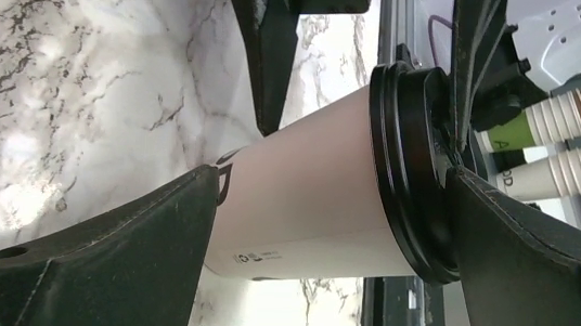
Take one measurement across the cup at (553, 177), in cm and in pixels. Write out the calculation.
True size ≈ 7.7 cm
Edge pixels: (549, 157), (557, 197)
Apparent size = √((557 − 549)² + (197 − 157)²) = 41 px
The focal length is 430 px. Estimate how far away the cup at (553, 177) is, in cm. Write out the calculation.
Depth = focal length × true size / apparent size = 430 × 7.7 / 41 = 80.8 cm
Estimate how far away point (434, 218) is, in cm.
13.7
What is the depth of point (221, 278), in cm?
20.2
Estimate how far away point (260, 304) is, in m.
0.220
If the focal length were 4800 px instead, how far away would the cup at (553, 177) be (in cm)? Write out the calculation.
Depth = focal length × true size / apparent size = 4800 × 7.7 / 41 = 901.5 cm
